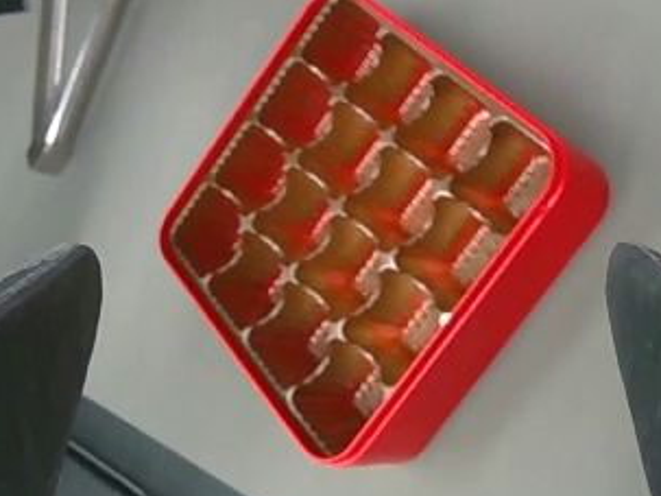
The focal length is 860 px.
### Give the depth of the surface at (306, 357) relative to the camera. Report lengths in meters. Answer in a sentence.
The z-distance from the camera to the surface at (306, 357) is 0.454 meters.

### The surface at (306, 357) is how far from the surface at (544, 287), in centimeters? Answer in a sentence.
A straight line from the surface at (544, 287) to the surface at (306, 357) would be 13.0 centimeters long.

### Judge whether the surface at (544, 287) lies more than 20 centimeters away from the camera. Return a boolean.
true

